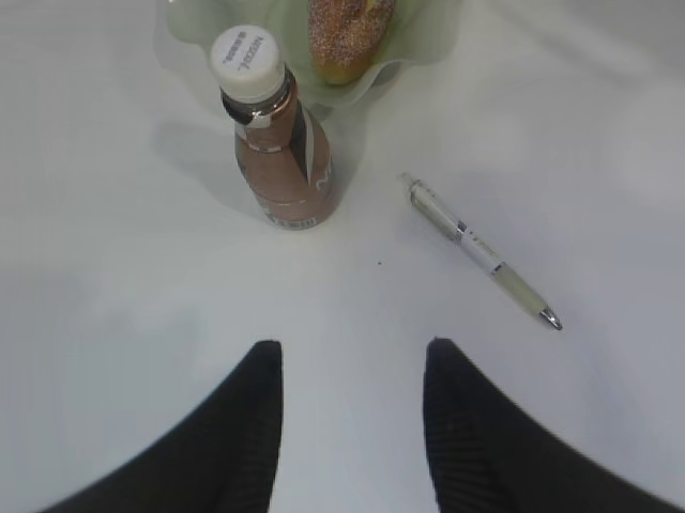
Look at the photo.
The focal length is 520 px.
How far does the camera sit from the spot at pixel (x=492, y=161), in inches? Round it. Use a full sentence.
Along the camera's viewing axis, the spot at pixel (x=492, y=161) is 15 in out.
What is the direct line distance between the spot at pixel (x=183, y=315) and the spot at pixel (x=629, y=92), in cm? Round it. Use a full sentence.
The segment joining the spot at pixel (x=183, y=315) and the spot at pixel (x=629, y=92) has a length of 36 cm.
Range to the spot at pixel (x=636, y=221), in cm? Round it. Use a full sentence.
The spot at pixel (x=636, y=221) is at a depth of 36 cm.
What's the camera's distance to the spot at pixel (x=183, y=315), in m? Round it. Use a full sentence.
The spot at pixel (x=183, y=315) sits 0.37 m from the camera.
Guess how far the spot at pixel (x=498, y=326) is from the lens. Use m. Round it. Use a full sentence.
From where the picture was taken, the spot at pixel (x=498, y=326) is about 0.35 m away.
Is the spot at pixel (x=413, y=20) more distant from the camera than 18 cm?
Yes
